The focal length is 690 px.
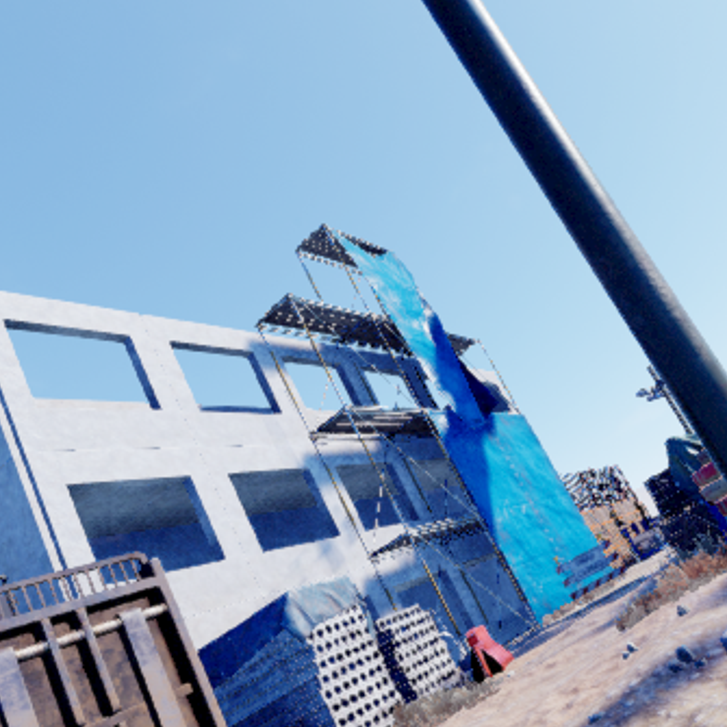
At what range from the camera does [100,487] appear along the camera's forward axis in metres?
15.5

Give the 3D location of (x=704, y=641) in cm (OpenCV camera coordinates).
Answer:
(192, 157, 350)

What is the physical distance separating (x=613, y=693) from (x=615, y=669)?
168 cm

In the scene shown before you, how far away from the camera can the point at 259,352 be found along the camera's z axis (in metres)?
21.9

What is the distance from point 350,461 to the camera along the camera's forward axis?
2167 centimetres

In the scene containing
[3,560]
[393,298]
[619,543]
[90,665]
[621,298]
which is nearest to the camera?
[621,298]

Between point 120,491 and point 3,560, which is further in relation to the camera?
point 120,491

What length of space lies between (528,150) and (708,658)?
3.32m

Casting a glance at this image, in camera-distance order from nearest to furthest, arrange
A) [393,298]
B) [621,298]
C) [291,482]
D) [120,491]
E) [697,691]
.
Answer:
[697,691] → [621,298] → [120,491] → [291,482] → [393,298]

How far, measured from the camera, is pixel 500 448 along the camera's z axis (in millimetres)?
25578

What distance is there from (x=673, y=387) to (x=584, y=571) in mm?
13765

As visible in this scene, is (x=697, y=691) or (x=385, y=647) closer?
(x=697, y=691)

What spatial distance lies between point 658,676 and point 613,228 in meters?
2.67

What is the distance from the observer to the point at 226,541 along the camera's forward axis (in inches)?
646

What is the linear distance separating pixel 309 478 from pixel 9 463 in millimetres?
7666

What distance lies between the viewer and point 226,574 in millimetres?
15810

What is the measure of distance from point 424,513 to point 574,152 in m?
19.3

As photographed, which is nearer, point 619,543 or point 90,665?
point 90,665

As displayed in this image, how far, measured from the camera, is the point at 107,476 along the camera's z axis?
50.7 feet

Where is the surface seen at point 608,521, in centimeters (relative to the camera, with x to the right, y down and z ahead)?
(1293, 837, 3414)

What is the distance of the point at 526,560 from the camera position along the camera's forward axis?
71.4 ft

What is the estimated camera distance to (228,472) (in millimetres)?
17873

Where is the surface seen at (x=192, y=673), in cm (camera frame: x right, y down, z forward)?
(-151, 284, 634)
